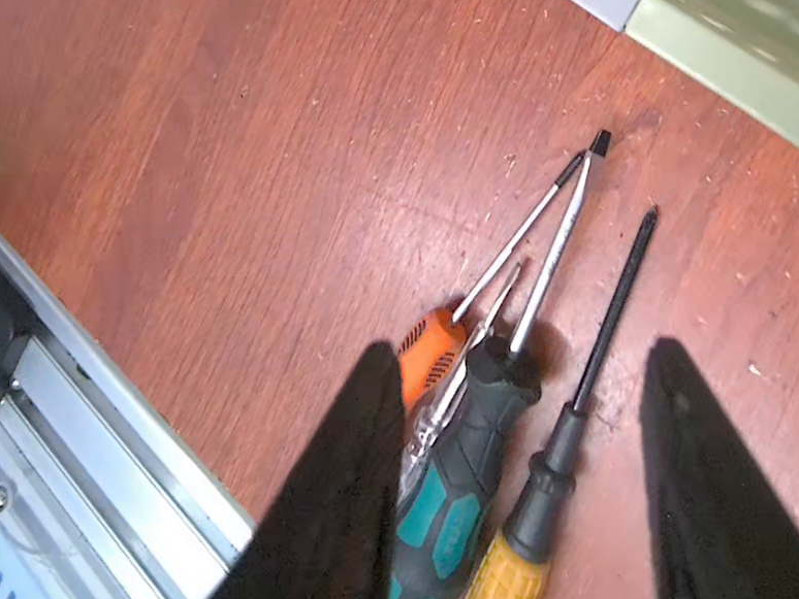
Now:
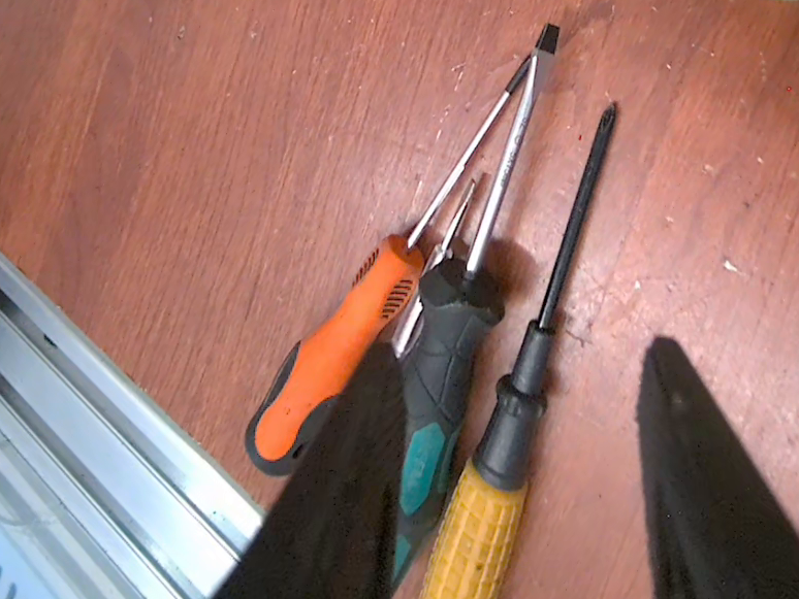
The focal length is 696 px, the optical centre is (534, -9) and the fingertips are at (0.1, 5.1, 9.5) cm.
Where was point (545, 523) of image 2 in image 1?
[564, 597]
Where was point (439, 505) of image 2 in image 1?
[468, 572]
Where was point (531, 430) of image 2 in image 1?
[559, 507]
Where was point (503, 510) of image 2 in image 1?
[529, 582]
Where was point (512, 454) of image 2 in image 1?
[540, 528]
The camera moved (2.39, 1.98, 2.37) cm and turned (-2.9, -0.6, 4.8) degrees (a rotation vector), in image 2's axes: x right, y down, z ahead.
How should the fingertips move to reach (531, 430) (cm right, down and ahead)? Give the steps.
Same point in image 1: (559, 507)
Lens distortion: small
Corrected for the turn = (559, 507) rotated by (2.9, 0.6, -4.8) degrees = (605, 451)
Disparity in x = 605 − 531 = 74 px
Pixels from centre = 605 − 534 = 71 px
Depth = (focal length × move right − pixels from centre × move ahead) / disparity = (696 × 2.39 − 71 × 2.37) / 74 = (1663.44 − 168.27) / 74 = 1495.17 / 74 = 20.2 cm
Right of the camera ≈ -0.1 cm
Down from the camera ≈ 12.0 cm
Offset = (right, down, depth) − fingertips = (-0.1, 12.0, 20.2) − (0.1, 5.1, 9.5) = (-0.2, 6.9, 10.7) cm
Between the fingers? no
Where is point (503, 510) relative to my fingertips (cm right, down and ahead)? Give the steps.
Same point in image 1: (529, 582)
Lens distortion: small
Corrected for the turn = (529, 582) rotated by (2.9, 0.6, -4.8) degrees = (582, 522)
Disparity in x = 582 − 503 = 79 px
Pixels from centre = 582 − 534 = 48 px
Depth = (focal length × move right − pixels from centre × move ahead) / disparity = (696 × 2.39 − 48 × 2.37) / 79 = (1663.44 − 113.76) / 79 = 1549.68 / 79 = 19.6 cm
Right of the camera ≈ -0.9 cm
Down from the camera ≈ 13.7 cm
Offset = (right, down, depth) − fingertips = (-0.9, 13.7, 19.6) − (0.1, 5.1, 9.5) = (-1.0, 8.6, 10.1) cm
Between the fingers? no
